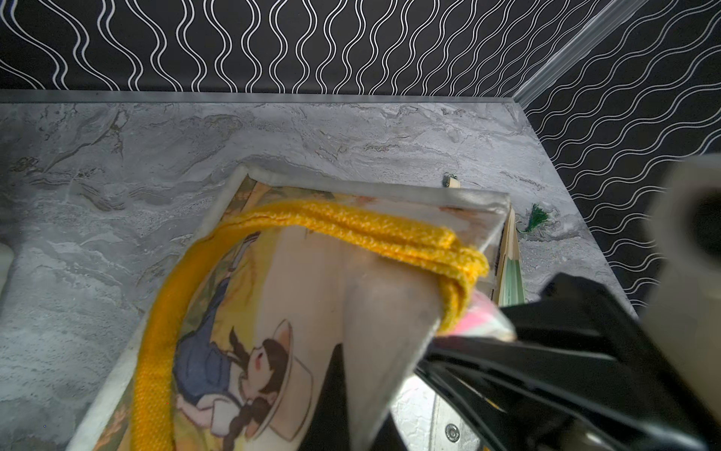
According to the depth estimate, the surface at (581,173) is 24.1 inches from the camera.
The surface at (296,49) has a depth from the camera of 15.9 inches.
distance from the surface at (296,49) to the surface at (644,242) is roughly 30.3 inches
